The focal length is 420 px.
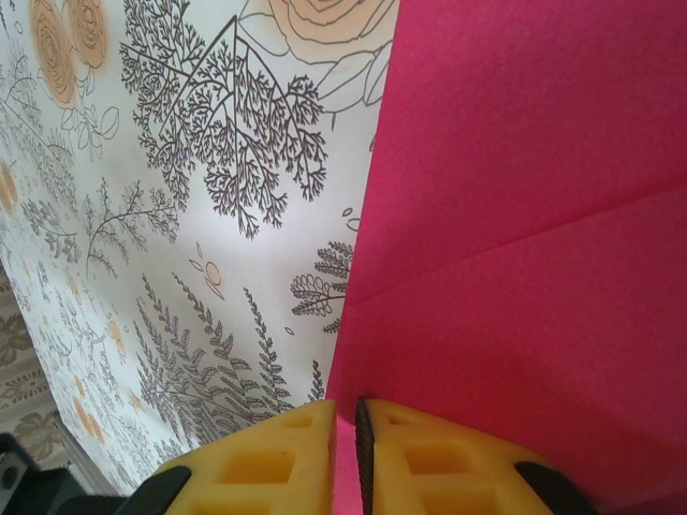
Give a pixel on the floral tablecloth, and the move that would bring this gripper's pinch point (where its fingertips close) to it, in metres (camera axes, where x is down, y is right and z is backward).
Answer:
(216, 215), offset (-0.047, -0.036, -0.019)

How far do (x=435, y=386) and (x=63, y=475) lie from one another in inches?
5.31

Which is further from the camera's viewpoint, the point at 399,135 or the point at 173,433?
the point at 173,433

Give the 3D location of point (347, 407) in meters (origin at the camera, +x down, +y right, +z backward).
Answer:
(0.035, 0.000, -0.097)

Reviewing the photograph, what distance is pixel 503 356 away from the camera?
0.06m

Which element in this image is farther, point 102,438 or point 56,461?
point 56,461

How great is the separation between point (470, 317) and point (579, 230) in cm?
2.1

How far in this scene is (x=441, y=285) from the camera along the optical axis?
0.225 feet

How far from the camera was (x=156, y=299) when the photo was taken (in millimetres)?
161

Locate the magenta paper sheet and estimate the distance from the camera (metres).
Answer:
(515, 215), 0.057 metres

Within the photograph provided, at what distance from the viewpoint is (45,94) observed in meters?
0.18

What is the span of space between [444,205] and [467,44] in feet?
0.07

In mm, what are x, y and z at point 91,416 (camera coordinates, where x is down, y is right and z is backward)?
(131, -210, -341)

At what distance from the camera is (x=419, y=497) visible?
5.5 cm

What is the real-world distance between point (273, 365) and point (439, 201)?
72 mm

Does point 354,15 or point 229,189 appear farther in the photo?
point 229,189

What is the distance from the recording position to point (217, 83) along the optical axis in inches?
3.73

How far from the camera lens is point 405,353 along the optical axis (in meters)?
0.08

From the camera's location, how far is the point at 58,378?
1.315 feet
